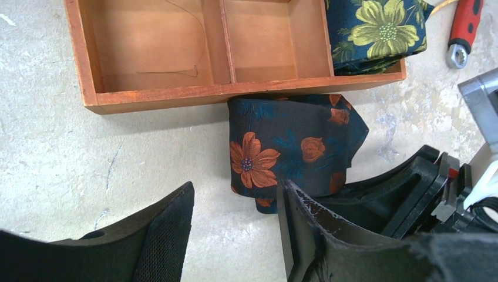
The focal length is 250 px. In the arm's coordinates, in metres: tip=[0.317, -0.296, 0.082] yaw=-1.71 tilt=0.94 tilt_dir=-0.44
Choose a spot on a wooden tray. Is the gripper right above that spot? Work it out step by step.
Wooden tray: pixel (170, 53)
Spot straight below the gripper: (211, 177)
Offset right in the picture ≈ -0.036 m
Offset up in the picture ≈ 0.098 m
Picture right, in the arm's axes = (cos(yaw), sin(yaw)) = (cos(-1.71), sin(-1.71)) = (-0.139, -0.990)
Picture up, in the arm's axes = (-sin(yaw), cos(yaw)) = (0.990, -0.139)
Move = offset right × picture right + offset up × picture up = -0.036 × (-0.139, -0.990) + 0.098 × (0.990, -0.139) = (0.102, 0.022) m
Target = tip + move = (0.317, -0.296) + (0.102, 0.022) = (0.419, -0.274) m
Length of the move = √(0.102² + 0.022²) = 0.104 m
Lined up (within 0.02 m)? 0.104 ≥ 0.02, so no
